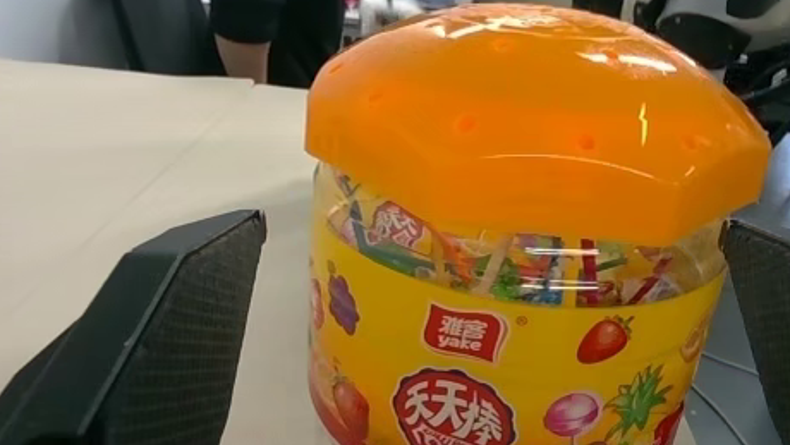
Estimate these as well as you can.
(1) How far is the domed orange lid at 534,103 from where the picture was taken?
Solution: The domed orange lid at 534,103 sits about 157 millimetres away.
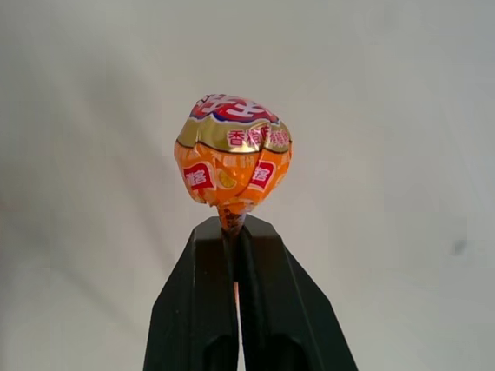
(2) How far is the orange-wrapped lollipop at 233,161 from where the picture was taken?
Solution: The orange-wrapped lollipop at 233,161 sits about 79 millimetres away.
